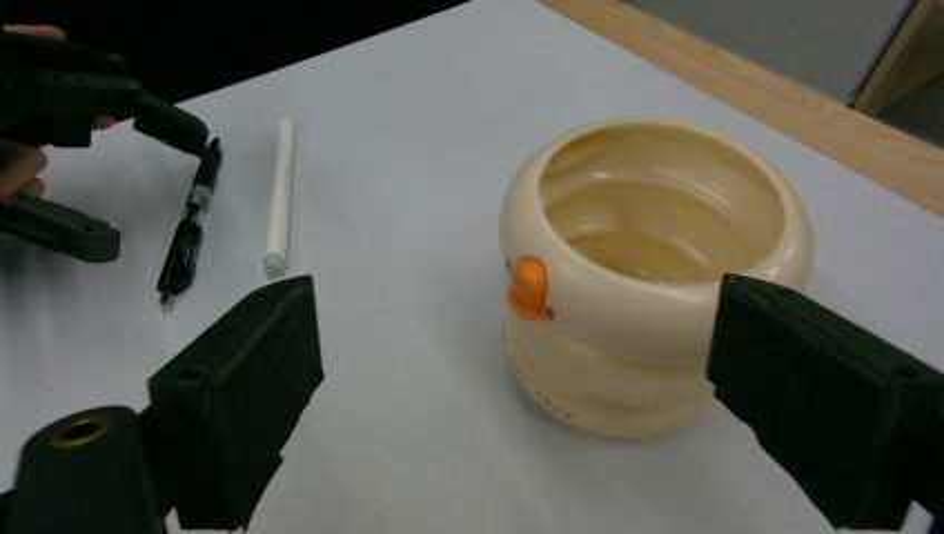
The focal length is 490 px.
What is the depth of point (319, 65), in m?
0.427
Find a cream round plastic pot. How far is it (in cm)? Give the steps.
Location: (646, 208)
Endpoints: (531, 392), (731, 141)
Apparent size = sqrt((731 - 531)^2 + (392 - 141)^2) = 321 px
Real size ≈ 12.6 cm
Distance = focal length * real size / apparent size = 490 * 12.6 / 321 = 19.2 cm
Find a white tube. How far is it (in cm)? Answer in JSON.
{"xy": [279, 205], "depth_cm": 30.0}
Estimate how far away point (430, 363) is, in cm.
23.5
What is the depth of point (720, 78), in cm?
40.4
